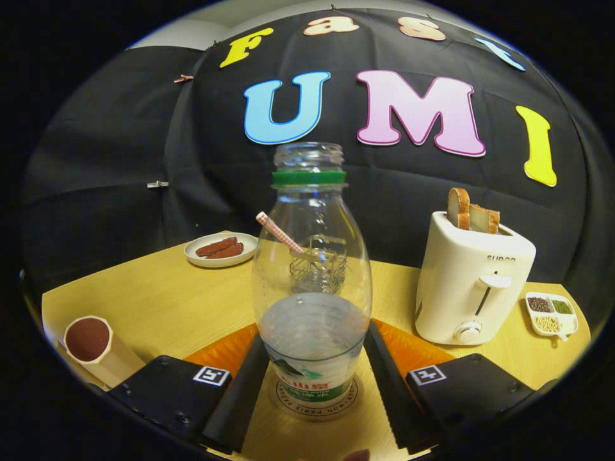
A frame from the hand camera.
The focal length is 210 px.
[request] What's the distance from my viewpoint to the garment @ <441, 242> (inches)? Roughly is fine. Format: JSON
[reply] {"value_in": null}
